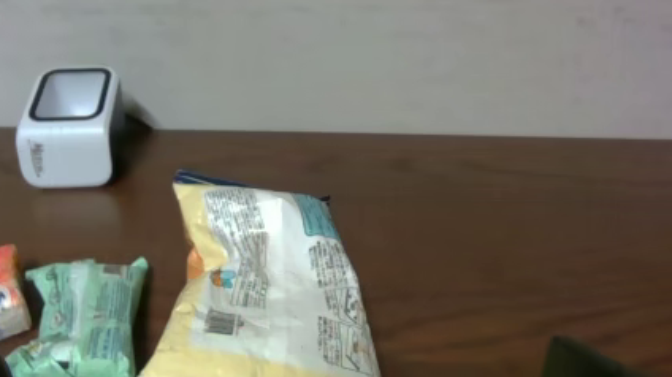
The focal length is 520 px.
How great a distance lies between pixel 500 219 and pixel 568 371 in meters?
0.391

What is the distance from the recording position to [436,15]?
1.835ft

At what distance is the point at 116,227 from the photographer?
1.370 ft

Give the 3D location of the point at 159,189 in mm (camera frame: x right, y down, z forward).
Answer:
(-171, 1, 479)

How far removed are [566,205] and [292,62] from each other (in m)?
0.310

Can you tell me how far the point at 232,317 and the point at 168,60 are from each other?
1.307 ft

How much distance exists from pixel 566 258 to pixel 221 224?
26.5 cm

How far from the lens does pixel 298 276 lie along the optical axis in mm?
309

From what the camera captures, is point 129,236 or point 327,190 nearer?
point 129,236

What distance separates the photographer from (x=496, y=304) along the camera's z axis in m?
0.366

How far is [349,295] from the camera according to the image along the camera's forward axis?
11.69 inches

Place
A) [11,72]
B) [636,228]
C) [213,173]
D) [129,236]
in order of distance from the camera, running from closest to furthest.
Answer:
[129,236] → [636,228] → [213,173] → [11,72]

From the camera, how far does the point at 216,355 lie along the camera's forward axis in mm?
235

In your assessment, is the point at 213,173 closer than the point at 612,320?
No

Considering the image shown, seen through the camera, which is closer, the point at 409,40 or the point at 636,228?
the point at 636,228

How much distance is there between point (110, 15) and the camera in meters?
0.543

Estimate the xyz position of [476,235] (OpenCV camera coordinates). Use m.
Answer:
(0.113, 0.039, 0.440)

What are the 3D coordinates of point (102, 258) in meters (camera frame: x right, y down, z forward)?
(-0.182, 0.055, 0.379)

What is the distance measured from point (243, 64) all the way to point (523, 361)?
1.357 ft

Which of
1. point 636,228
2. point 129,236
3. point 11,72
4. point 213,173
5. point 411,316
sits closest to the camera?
point 411,316

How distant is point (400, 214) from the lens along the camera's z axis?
46.1 centimetres

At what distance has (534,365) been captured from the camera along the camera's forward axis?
32.1 centimetres

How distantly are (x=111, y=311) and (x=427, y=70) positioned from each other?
0.428 meters
